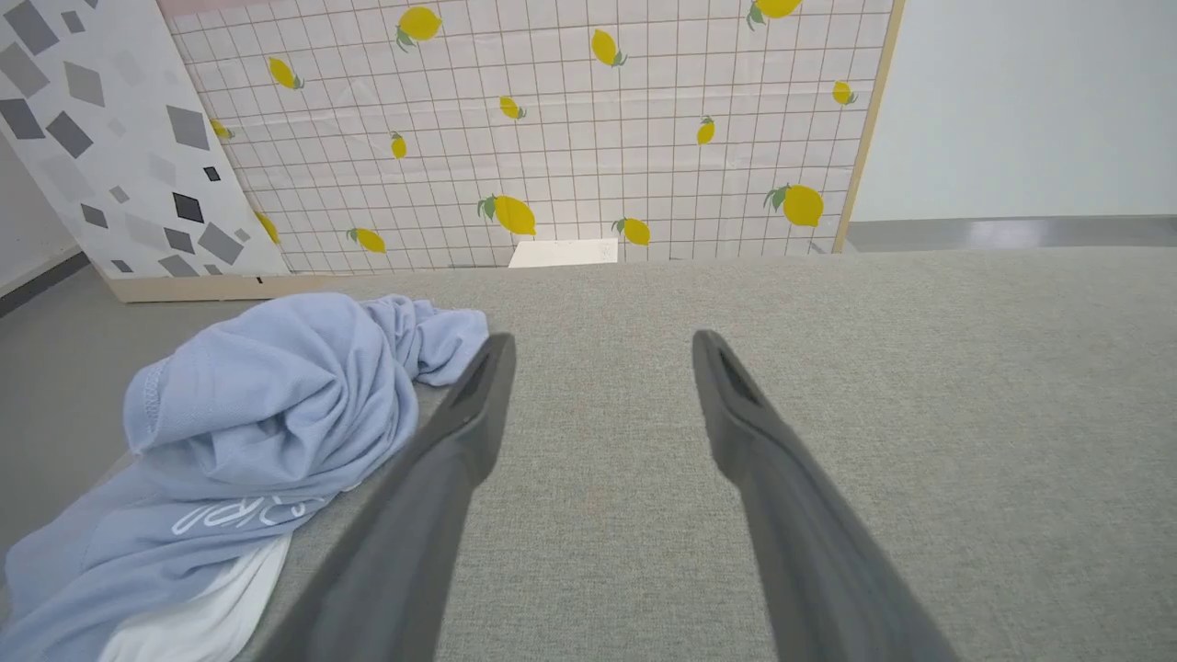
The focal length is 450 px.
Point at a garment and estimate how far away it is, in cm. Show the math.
Pixel: (275, 394)
Edges: (127, 390), (293, 531)
Size in pixels = √((293 - 127)² + (531 - 390)²) = 218 px
True size ≈ 10.8 cm
Distance from the camera = focal length × true size / size in pixels = 450 × 10.8 / 218 = 22.3 cm
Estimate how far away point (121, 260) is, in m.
1.076
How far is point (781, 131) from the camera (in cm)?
81.4
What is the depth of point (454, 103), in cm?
82.0
